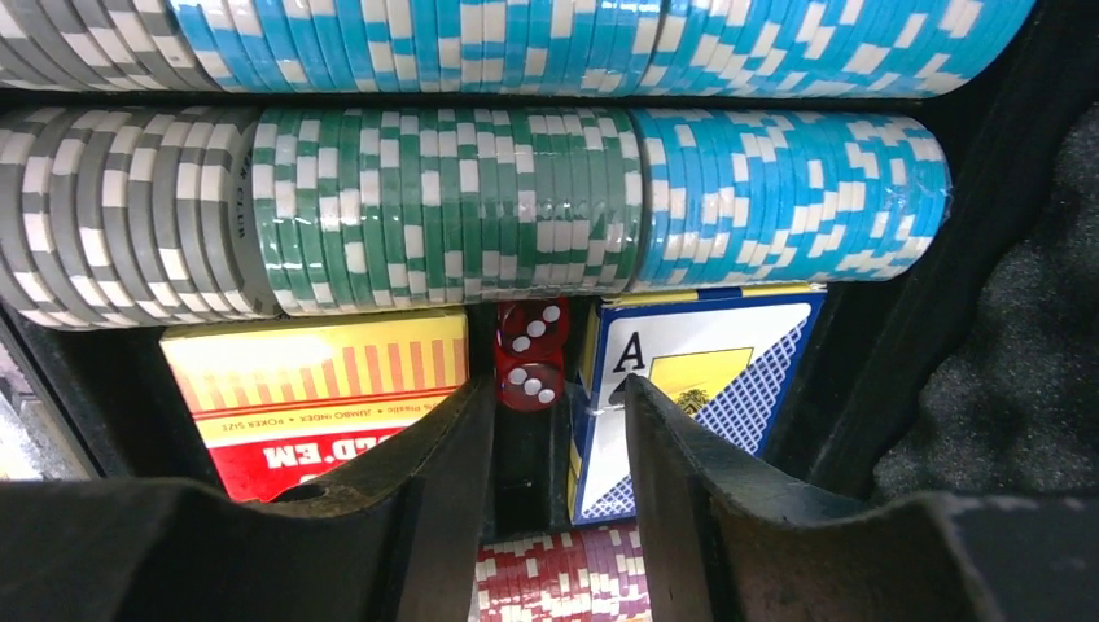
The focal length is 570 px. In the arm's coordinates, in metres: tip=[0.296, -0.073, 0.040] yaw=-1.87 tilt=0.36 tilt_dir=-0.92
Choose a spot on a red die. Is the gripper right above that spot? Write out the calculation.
Red die: at (532, 320)
Going straight down, the gripper lands at: (549, 409)
Gap right in the image ~ -0.004 m
Gap up in the image ~ 0.028 m
Image right, in the arm's axes = (cos(yaw), sin(yaw)) = (cos(-1.87), sin(-1.87)) = (-0.295, -0.956)
Image up, in the arm's axes = (-sin(yaw), cos(yaw)) = (0.956, -0.295)
Move = gap right * image right + gap up * image up = -0.004 * (-0.295, -0.956) + 0.028 * (0.956, -0.295) = (0.028, -0.004) m
Goal = tip + move = (0.296, -0.073) + (0.028, -0.004) = (0.324, -0.077) m
Distance to move = sqrt(0.028**2 + (-0.004)**2) = 0.028 m
Lined up (within 0.02 m)? 0.028 >= 0.02, so no
